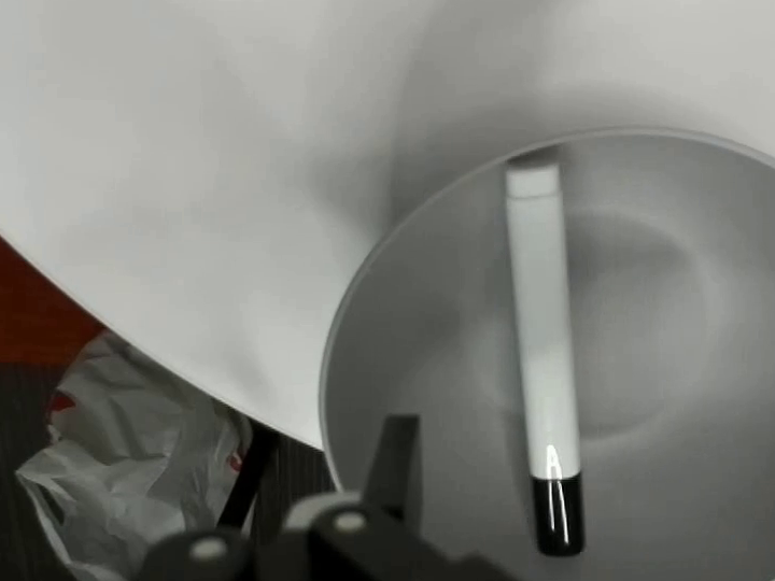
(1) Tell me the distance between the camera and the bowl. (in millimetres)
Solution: About 273 millimetres from the camera.
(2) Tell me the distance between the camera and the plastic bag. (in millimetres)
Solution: About 920 millimetres from the camera.
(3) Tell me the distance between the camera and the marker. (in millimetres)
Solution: About 255 millimetres from the camera.
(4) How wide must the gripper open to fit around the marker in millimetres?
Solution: I'd estimate 18 millimetres.
